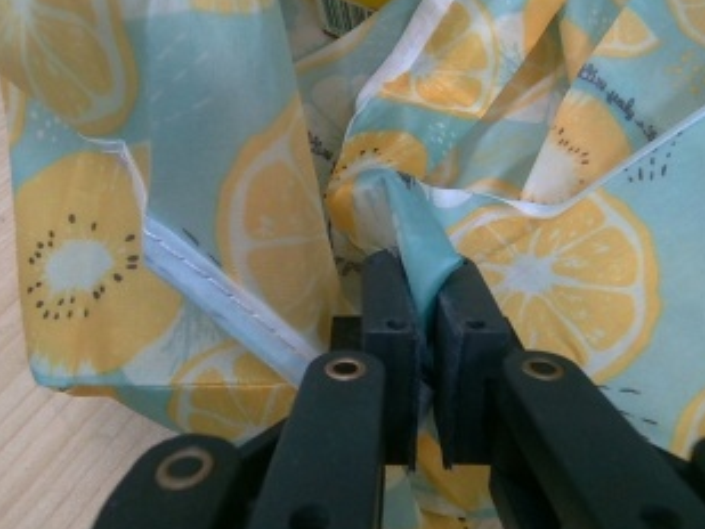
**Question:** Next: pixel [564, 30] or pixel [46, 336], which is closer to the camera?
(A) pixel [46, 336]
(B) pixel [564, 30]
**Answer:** A

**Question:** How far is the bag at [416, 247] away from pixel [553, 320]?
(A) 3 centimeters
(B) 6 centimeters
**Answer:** A

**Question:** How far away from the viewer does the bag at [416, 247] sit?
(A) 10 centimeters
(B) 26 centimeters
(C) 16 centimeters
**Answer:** A

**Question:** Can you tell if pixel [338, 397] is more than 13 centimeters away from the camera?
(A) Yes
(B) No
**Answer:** B

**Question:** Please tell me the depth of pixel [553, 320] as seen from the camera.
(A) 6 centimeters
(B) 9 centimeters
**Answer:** B

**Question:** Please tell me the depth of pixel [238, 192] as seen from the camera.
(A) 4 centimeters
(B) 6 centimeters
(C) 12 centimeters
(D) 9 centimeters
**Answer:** D

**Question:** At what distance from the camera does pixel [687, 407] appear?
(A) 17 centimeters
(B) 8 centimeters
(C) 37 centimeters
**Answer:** B

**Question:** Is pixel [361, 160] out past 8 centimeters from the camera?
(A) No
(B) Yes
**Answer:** B

